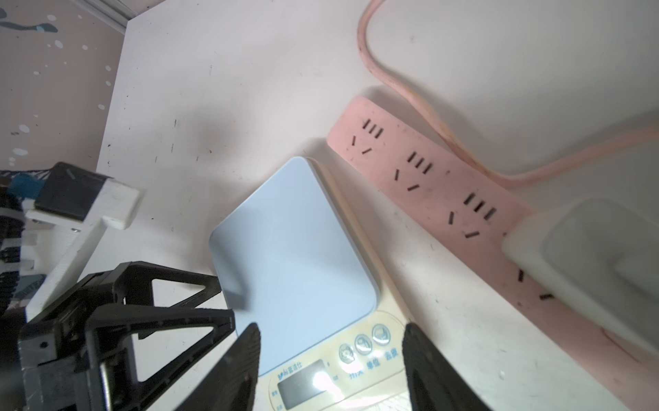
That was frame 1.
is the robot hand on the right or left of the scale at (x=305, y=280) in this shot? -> right
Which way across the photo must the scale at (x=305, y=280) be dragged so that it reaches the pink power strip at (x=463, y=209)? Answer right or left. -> right
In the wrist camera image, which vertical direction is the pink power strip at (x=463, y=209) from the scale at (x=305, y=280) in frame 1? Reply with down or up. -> up
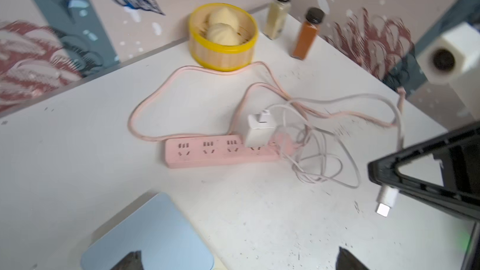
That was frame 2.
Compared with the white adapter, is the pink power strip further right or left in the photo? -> left
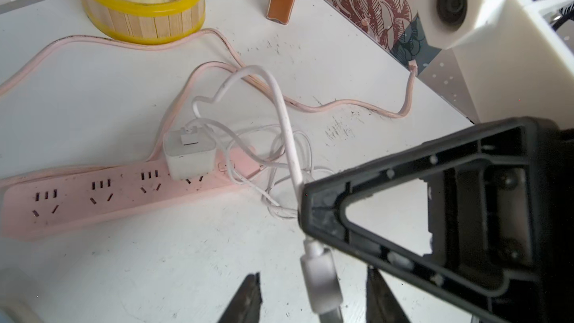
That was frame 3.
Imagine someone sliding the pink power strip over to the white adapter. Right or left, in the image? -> right
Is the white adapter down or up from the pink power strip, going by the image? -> up
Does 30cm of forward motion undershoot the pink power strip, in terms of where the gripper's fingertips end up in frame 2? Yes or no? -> no
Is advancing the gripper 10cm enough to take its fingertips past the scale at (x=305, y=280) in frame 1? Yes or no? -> yes
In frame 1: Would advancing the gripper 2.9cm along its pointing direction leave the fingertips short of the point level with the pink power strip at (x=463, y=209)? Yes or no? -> yes
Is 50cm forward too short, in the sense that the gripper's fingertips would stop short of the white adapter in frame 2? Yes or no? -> no
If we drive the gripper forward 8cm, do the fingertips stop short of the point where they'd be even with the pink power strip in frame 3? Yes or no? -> yes
